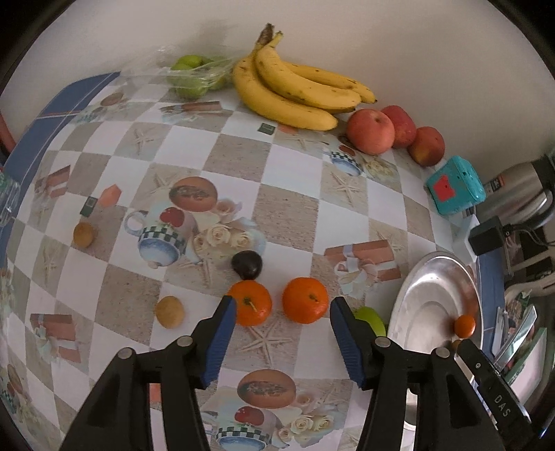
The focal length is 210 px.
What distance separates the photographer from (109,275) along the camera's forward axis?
156 mm

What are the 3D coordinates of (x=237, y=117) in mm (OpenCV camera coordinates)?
(-60, -173, 250)

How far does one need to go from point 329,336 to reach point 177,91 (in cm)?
38.6

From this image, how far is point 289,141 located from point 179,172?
140 mm

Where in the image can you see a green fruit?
(369, 320)

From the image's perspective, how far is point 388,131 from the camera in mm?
242

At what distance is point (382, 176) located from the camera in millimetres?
276

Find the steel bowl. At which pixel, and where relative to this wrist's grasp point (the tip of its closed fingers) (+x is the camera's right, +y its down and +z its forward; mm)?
(433,301), offset (209, 44, 101)

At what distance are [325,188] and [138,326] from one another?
0.799 ft

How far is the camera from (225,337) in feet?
0.301

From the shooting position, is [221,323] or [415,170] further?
[415,170]

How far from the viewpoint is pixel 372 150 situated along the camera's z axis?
0.868 feet

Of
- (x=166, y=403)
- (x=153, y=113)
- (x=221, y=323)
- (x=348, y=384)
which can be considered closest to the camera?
(x=166, y=403)

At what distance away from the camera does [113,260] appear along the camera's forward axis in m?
0.162

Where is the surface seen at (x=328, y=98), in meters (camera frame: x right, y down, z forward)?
(0.062, -0.192, 0.229)

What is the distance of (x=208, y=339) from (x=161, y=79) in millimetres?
431

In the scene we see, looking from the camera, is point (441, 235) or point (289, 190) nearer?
point (289, 190)

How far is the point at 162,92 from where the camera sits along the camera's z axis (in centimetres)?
24.8

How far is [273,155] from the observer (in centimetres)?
23.7

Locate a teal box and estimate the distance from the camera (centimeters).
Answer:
(455, 186), 24.6 centimeters

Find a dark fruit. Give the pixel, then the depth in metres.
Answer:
[246, 264], 0.174 metres
